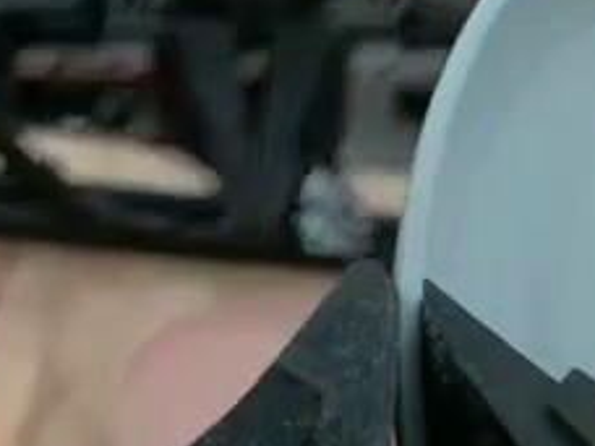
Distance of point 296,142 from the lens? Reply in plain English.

It's 28.6 cm away.

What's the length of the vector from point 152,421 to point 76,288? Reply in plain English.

About 14.5 cm apart.

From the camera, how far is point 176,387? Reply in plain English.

Estimated at 48.1 cm.

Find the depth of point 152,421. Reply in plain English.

Its depth is about 46.4 cm.

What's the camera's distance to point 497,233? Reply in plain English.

I'd say 13.6 cm.

